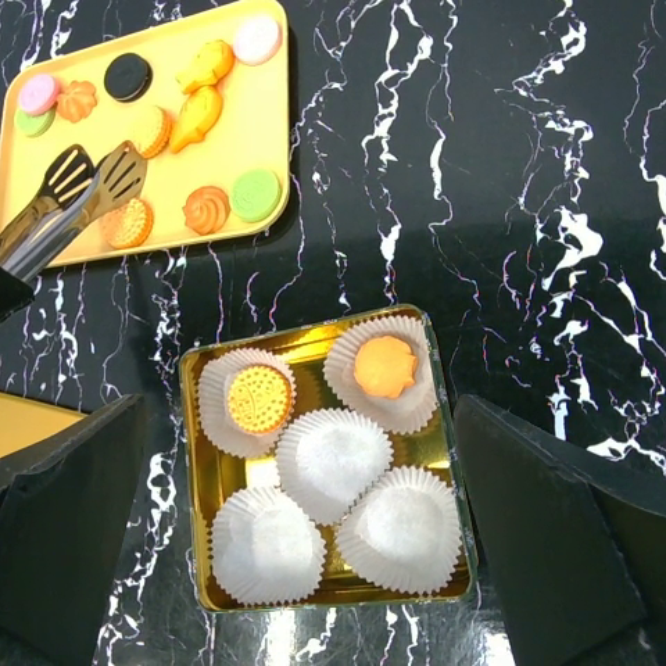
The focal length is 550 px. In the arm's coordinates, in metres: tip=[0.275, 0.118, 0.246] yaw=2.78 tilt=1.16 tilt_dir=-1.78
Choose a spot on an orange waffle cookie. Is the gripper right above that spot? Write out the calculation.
Orange waffle cookie: at (258, 401)
Going straight down, the gripper lands at: (419, 450)
Gap right in the image ≈ -0.110 m
Gap up in the image ≈ 0.037 m
Image right, in the arm's axes = (cos(yaw), sin(yaw)) = (cos(2.78), sin(2.78)) = (-0.935, 0.354)
Image up, in the arm's axes = (-sin(yaw), cos(yaw)) = (-0.354, -0.935)
Move = gap right × image right + gap up × image up = -0.110 × (-0.935, 0.354) + 0.037 × (-0.354, -0.935) = (0.090, -0.074) m
Target = tip + move = (0.275, 0.118) + (0.090, -0.074) = (0.365, 0.044) m
Distance to move = √(0.090² + (-0.074)²) = 0.117 m
Lined up (within 0.02 m)? 0.117 ≥ 0.02, so no
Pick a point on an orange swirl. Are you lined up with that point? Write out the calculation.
Orange swirl: at (206, 208)
Going straight down, the gripper lands at: (419, 450)
Gap right in the image ≈ -0.157 m
Gap up in the image ≈ 0.196 m
Image right, in the arm's axes = (cos(yaw), sin(yaw)) = (cos(2.78), sin(2.78)) = (-0.935, 0.354)
Image up, in the arm's axes = (-sin(yaw), cos(yaw)) = (-0.354, -0.935)
Move = gap right × image right + gap up × image up = -0.157 × (-0.935, 0.354) + 0.196 × (-0.354, -0.935) = (0.077, -0.239) m
Target = tip + move = (0.275, 0.118) + (0.077, -0.239) = (0.352, -0.121) m
Distance to move = √(0.077² + (-0.239)²) = 0.251 m
Lined up (within 0.02 m)? 0.251 ≥ 0.02, so no
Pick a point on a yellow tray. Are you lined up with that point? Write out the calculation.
Yellow tray: at (249, 138)
Going straight down, the gripper lands at: (419, 450)
Gap right in the image ≈ -0.124 m
Gap up in the image ≈ 0.260 m
Image right, in the arm's axes = (cos(yaw), sin(yaw)) = (cos(2.78), sin(2.78)) = (-0.935, 0.354)
Image up, in the arm's axes = (-sin(yaw), cos(yaw)) = (-0.354, -0.935)
Move = gap right × image right + gap up × image up = -0.124 × (-0.935, 0.354) + 0.260 × (-0.354, -0.935) = (0.024, -0.287) m
Target = tip + move = (0.275, 0.118) + (0.024, -0.287) = (0.299, -0.169) m
Distance to move = √(0.024² + (-0.287)²) = 0.288 m
Lined up (within 0.02 m)? 0.288 ≥ 0.02, so no
